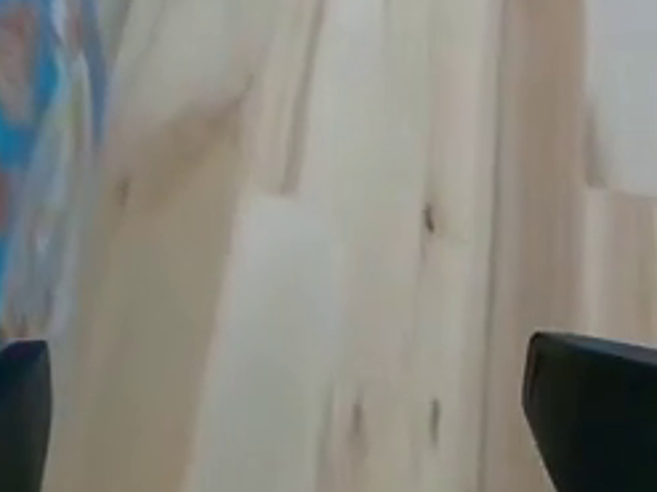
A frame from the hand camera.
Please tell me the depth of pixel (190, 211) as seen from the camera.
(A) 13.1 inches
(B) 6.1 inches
(A) 13.1 inches
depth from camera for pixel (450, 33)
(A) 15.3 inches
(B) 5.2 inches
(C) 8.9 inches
(A) 15.3 inches
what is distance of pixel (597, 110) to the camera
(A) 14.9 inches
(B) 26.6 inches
(A) 14.9 inches
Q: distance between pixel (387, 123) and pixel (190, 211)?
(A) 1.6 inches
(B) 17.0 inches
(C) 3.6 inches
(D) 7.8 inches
(C) 3.6 inches
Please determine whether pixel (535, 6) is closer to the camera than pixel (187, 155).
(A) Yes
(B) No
(B) No
